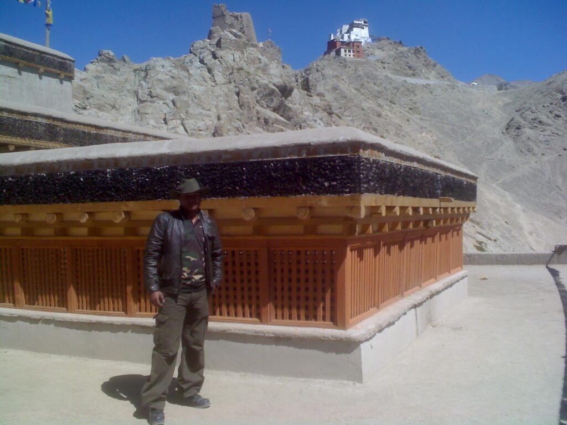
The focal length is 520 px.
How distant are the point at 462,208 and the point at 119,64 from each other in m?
36.6

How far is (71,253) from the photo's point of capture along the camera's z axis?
7.48 meters

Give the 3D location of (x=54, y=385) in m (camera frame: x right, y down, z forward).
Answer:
(-2.76, 2.09, 6.24)

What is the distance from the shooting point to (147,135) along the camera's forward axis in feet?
43.9

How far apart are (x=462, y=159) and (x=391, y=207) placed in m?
53.6

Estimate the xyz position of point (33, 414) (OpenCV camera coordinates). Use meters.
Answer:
(-2.61, 2.11, 5.40)

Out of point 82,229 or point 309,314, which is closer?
point 309,314

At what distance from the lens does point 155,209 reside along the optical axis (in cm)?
652

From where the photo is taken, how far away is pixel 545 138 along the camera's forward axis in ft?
193

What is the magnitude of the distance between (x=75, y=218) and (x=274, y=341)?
339 cm

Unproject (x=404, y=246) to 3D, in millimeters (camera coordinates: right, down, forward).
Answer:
(1976, 556, 8453)

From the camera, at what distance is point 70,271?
748cm

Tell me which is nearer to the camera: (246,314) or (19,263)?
(246,314)

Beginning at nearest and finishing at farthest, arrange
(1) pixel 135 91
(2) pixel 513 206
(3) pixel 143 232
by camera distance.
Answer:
(3) pixel 143 232
(1) pixel 135 91
(2) pixel 513 206

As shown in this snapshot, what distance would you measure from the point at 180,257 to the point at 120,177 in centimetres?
207

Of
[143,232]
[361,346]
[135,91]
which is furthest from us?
[135,91]

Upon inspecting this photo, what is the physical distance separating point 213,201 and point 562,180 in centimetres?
5525

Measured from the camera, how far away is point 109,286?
7301 millimetres

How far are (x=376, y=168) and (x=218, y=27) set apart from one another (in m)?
50.0

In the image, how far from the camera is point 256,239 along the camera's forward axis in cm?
650

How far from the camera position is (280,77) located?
141ft

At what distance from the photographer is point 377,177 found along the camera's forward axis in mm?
6020

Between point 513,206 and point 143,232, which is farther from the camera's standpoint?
point 513,206
